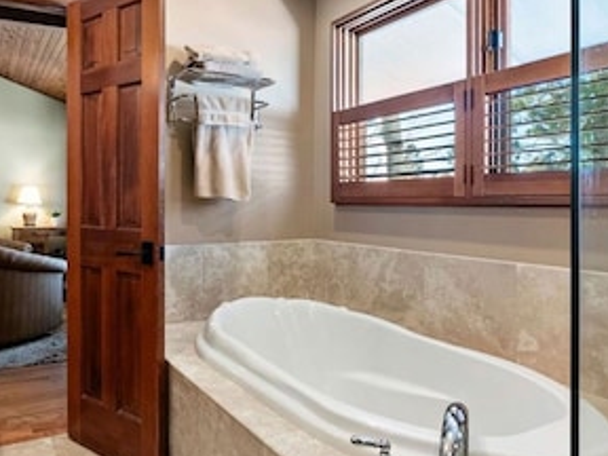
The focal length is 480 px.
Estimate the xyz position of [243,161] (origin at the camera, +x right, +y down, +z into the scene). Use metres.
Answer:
(-0.34, -0.35, 2.46)

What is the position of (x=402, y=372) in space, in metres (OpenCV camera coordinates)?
(0.36, 0.59, 2.18)

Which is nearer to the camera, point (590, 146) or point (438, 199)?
point (590, 146)

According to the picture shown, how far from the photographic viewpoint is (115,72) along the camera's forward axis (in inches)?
74.7

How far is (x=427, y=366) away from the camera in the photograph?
209cm

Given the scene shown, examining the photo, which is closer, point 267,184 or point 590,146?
point 590,146

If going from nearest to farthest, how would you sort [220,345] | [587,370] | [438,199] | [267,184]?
[587,370] < [220,345] < [438,199] < [267,184]

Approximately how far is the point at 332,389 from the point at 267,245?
824 mm

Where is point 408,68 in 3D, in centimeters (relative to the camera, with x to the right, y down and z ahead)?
(46, -79, 250)

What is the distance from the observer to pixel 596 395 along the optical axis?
1.24 meters

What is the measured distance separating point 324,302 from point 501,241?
98 centimetres

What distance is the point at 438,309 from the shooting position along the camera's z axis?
90.2 inches

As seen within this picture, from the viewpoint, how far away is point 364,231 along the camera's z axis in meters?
2.65

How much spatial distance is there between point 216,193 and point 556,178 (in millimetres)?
1373

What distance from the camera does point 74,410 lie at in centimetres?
209

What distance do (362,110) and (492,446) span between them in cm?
178

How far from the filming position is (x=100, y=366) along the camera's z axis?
2008mm

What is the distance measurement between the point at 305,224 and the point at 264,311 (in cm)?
70

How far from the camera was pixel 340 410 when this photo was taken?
1367 millimetres

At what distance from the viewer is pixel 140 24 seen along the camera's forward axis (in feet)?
6.02

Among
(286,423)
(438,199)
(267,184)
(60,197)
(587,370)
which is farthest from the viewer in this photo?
(60,197)

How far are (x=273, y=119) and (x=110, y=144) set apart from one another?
1.07 meters

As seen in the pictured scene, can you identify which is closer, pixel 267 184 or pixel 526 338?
pixel 526 338
